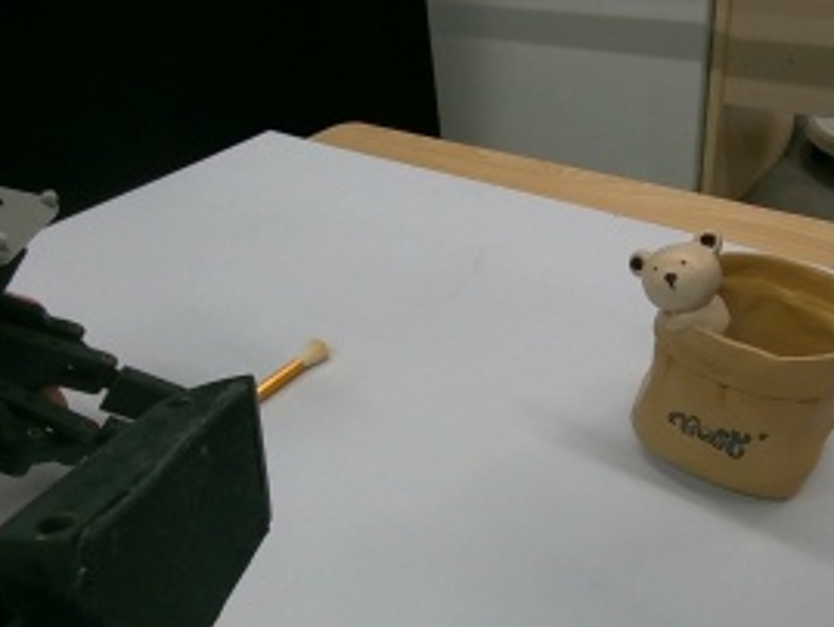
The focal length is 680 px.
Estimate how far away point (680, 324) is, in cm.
24.5
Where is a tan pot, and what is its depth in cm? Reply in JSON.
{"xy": [758, 380], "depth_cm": 23.6}
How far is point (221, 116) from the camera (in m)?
1.470
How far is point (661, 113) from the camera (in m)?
1.542
